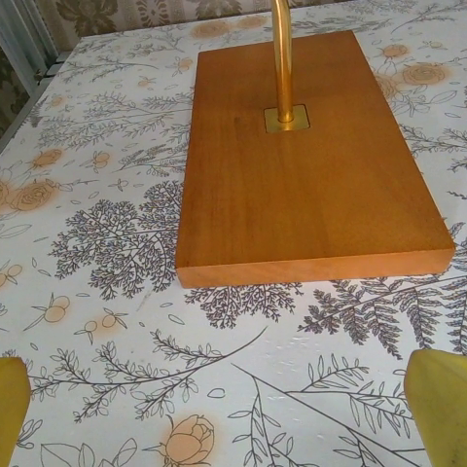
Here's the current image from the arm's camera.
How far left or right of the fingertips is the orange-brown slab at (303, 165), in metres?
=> Right 0.048 m.
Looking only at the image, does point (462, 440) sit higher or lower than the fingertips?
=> Lower.
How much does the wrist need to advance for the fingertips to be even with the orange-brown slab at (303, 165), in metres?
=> 0.128 m.
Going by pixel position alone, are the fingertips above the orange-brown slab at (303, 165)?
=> No.
